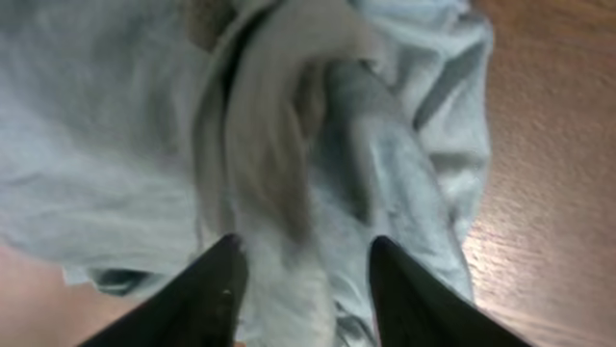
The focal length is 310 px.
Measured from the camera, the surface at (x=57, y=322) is 253 millimetres away.
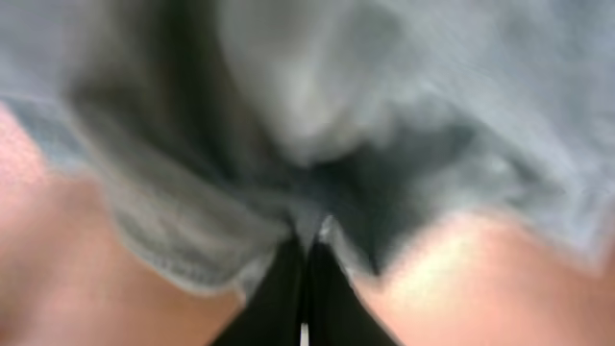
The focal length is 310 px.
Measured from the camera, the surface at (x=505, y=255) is 211 millimetres away.
